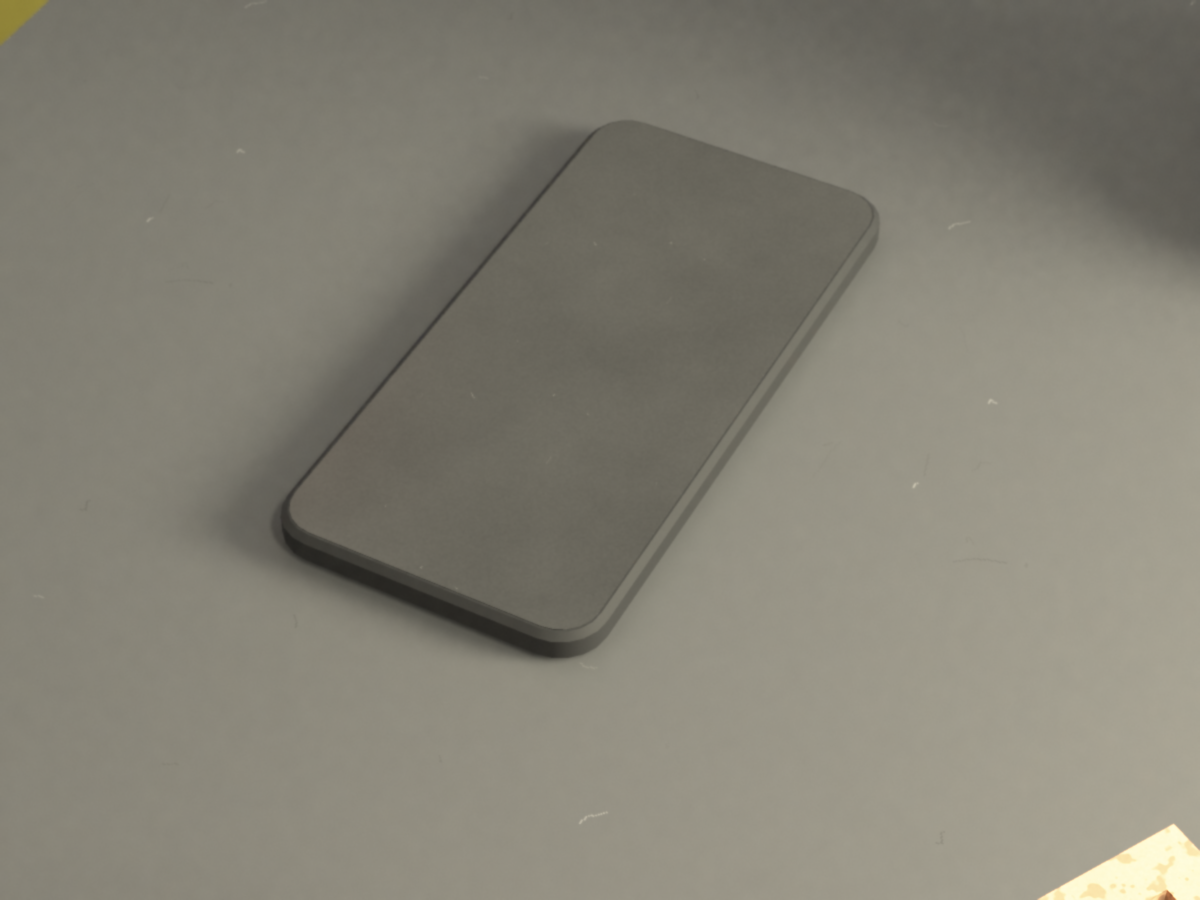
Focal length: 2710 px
Input: camera to the phone located at (583, 388) distance pls
(Unit: millimetres) Number only.
Output: 600
Input: Camera distance of the point at (752, 215)? (Unit: millimetres) Number only.
Output: 642
Input: What is the depth value of the point at (275, 427)? (Unit: millimetres) Number only.
Output: 603
Input: Is it more than 910 millimetres from the camera to the point at (117, 890)? (yes/no)
Output: no
